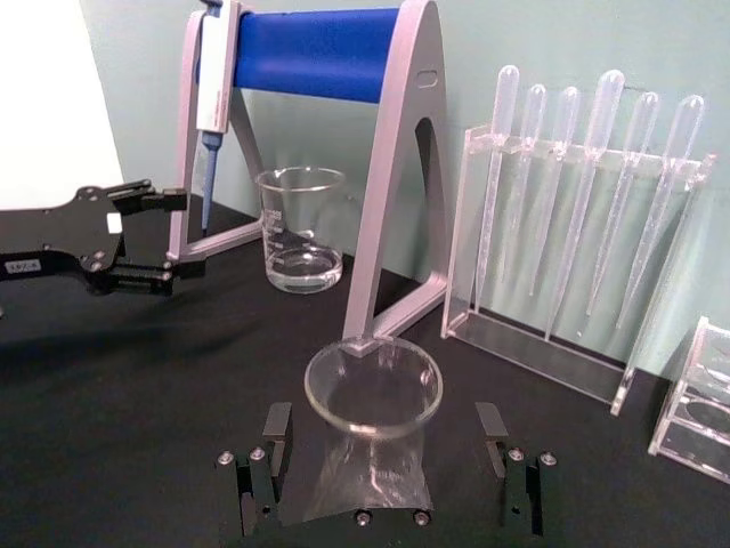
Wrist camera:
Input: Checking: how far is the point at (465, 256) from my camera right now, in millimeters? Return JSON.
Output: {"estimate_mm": 395}
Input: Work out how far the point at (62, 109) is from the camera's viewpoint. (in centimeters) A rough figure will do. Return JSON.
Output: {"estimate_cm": 87}
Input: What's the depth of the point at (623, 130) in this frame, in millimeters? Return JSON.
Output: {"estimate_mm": 322}
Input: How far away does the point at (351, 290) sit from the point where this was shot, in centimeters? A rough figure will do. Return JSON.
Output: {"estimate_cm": 37}
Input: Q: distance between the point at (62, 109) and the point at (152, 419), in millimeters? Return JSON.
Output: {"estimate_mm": 826}
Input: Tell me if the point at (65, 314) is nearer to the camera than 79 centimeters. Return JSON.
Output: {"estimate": true}
